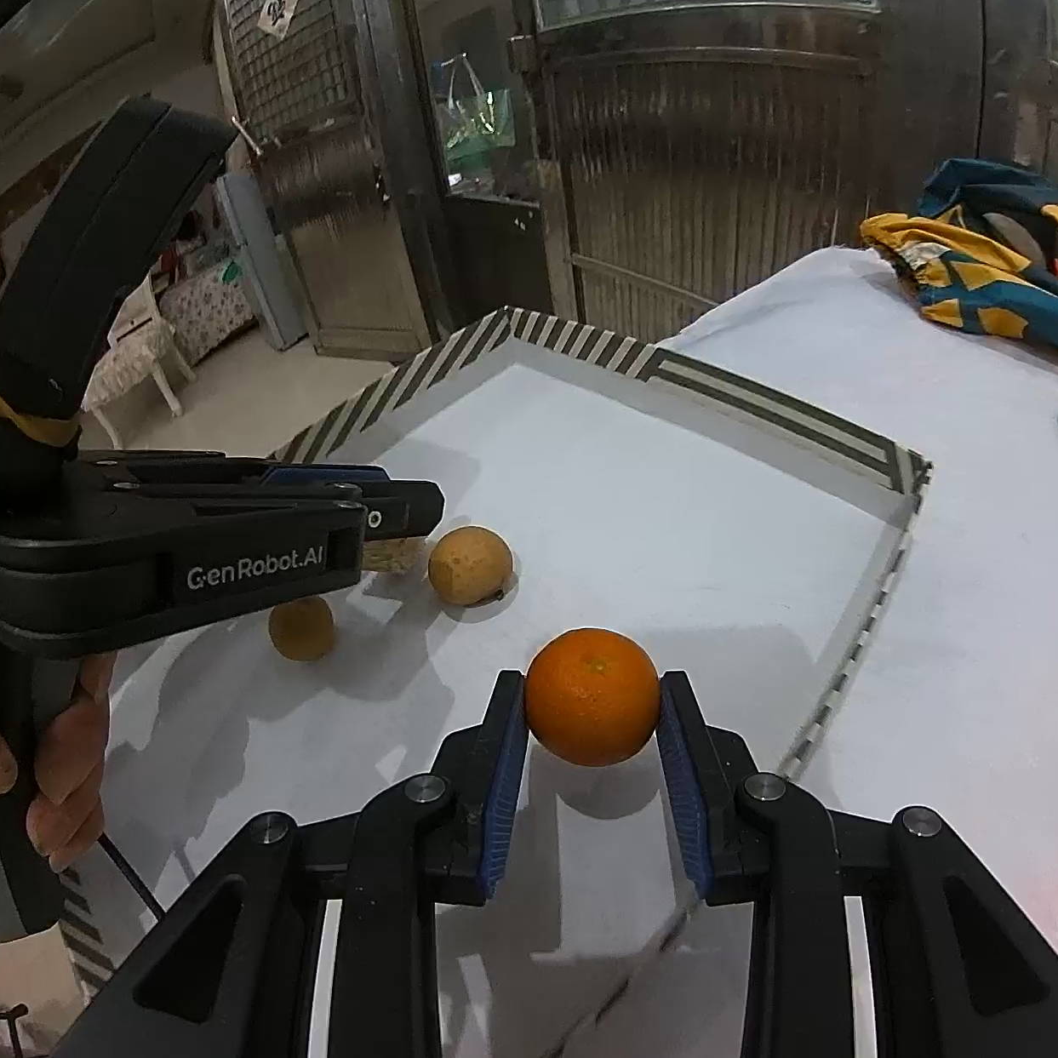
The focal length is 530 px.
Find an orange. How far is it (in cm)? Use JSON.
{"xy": [591, 694], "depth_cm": 10.6}
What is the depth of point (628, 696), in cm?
10.8
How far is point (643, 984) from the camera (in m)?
0.10
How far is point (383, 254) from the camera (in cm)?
155.1
